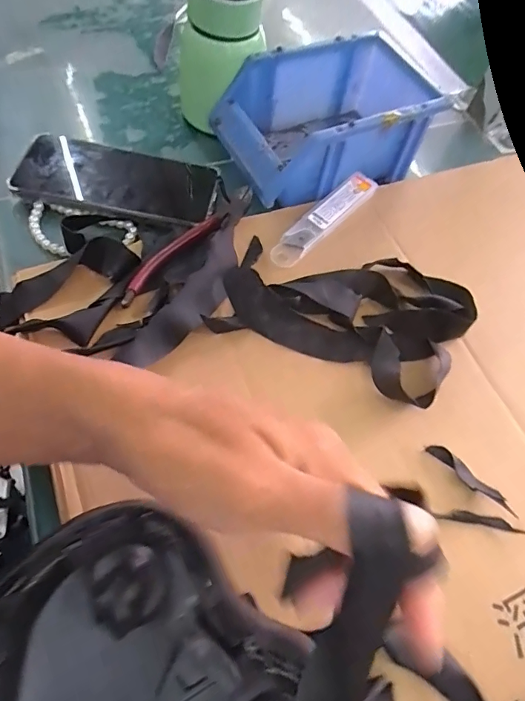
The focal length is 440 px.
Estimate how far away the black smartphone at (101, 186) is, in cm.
37.8
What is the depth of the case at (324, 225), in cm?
37.6
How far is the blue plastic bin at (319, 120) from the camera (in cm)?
40.3
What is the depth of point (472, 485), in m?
0.278
